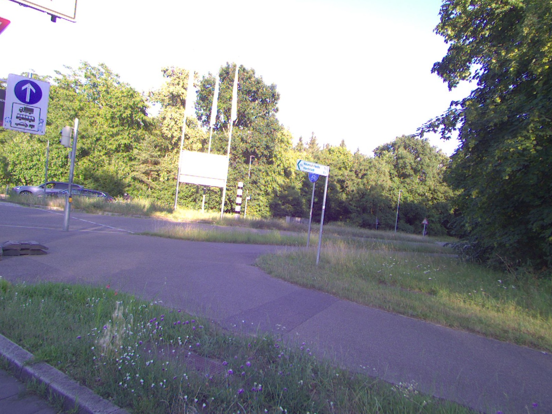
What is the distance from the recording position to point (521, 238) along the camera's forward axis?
9293 millimetres

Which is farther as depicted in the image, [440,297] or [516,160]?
[516,160]

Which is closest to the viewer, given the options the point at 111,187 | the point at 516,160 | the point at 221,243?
the point at 516,160

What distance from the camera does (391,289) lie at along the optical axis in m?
7.05

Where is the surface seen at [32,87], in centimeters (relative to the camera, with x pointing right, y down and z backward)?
(-421, -198, -579)

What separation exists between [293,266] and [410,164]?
70.7m

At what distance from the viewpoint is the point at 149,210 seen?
68.4ft

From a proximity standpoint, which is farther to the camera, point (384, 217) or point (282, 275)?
point (384, 217)

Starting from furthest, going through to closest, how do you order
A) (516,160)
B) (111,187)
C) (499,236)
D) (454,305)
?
(111,187) > (499,236) > (516,160) > (454,305)

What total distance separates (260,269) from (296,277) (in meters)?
1.07

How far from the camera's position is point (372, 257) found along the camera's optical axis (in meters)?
11.5

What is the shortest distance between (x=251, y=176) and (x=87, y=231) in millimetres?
37663

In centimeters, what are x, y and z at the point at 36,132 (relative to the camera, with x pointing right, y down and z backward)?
(-418, -124, -582)

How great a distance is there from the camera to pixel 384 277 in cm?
806

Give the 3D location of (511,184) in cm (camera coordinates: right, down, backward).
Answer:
(640, -58, -950)

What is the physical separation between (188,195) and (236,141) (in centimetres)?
972

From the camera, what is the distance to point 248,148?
46.7m

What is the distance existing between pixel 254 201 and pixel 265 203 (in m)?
1.80

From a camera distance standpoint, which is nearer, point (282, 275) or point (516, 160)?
point (282, 275)

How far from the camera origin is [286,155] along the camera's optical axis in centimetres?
5506

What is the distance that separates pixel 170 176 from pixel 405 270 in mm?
39635

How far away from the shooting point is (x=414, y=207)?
70.6 m

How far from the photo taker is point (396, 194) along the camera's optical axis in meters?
70.5
